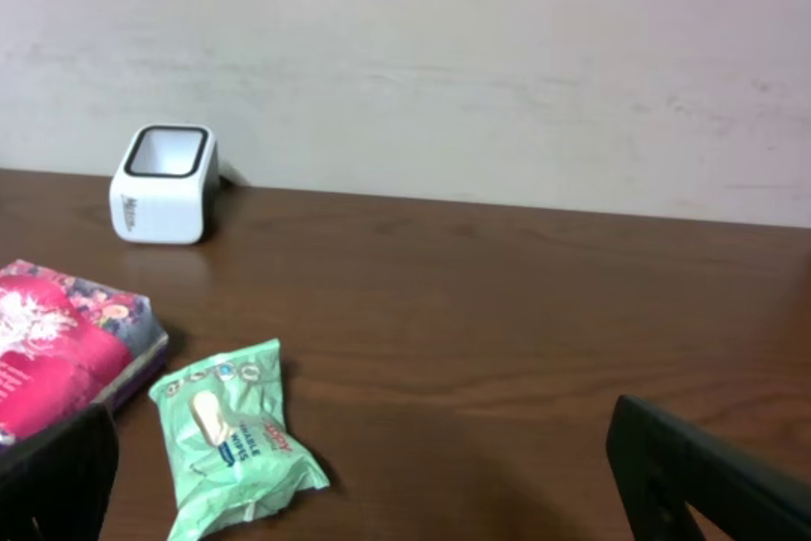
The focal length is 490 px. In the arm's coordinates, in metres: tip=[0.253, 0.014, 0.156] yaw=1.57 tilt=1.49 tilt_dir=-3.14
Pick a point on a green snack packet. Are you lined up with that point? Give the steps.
Green snack packet: pixel (233, 436)
Where the gripper would land if lowered straight down: below the picture
Gap right in the picture ≈ -0.057 m
Gap up in the picture ≈ 0.106 m
Picture right, in the arm's axes = (cos(yaw), sin(yaw)) = (cos(1.57), sin(1.57)) = (0.001, 1.000)
Picture up, in the arm's axes = (-sin(yaw), cos(yaw)) = (-1.000, 0.001)
Move = gap right × picture right + gap up × picture up = -0.057 × (0.001, 1.000) + 0.106 × (-1.000, 0.001) = (-0.106, -0.057) m
New position = tip + move = (0.253, 0.014) + (-0.106, -0.057) = (0.147, -0.043) m
Distance to move = √((-0.106)² + (-0.057)²) = 0.120 m
Lined up (within 0.02 m)? 0.120 ≥ 0.02, so no
